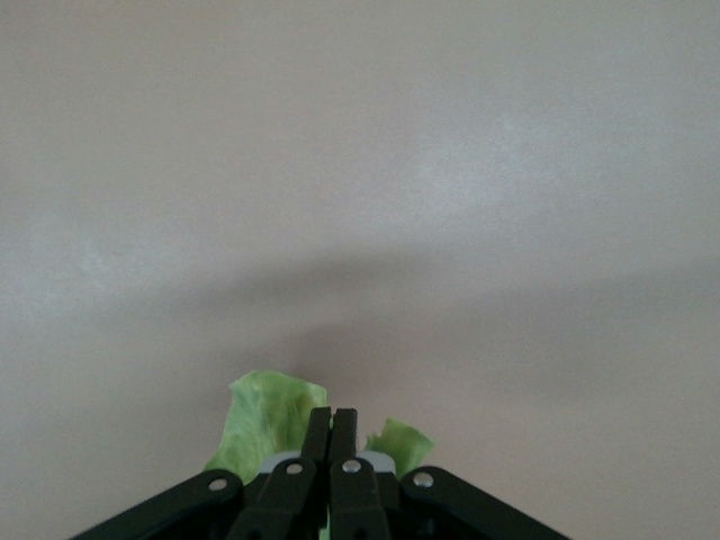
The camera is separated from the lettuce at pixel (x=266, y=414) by 6.4 inches.
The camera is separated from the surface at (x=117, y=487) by 16.1 inches.
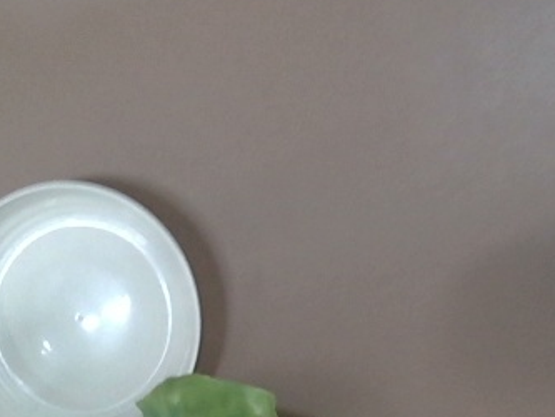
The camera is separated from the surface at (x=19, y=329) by 18.7 inches.
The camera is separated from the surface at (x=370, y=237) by 17.6 inches.
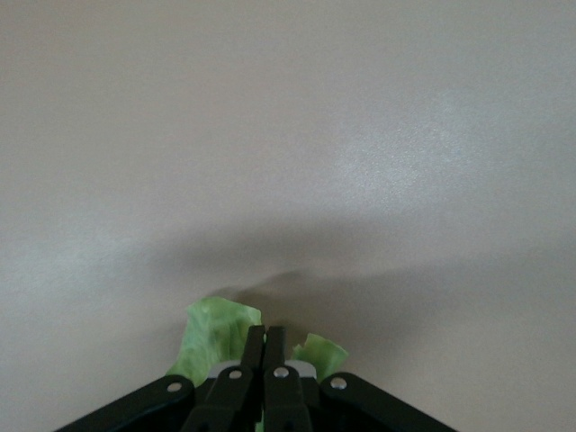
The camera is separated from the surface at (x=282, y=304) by 8.9 inches.
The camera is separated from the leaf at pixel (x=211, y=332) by 6.5 inches.
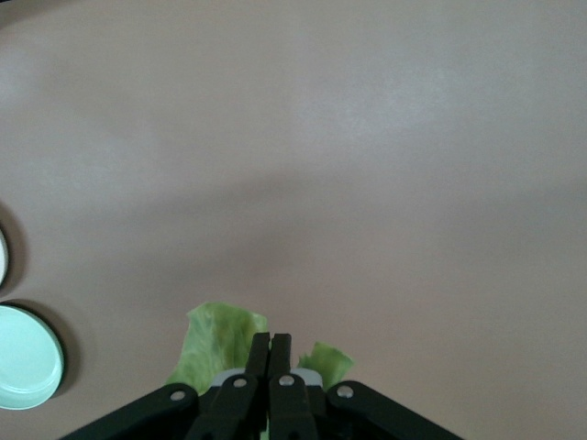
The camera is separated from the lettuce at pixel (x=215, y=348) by 6.3 inches.
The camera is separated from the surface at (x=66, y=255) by 22.9 inches.
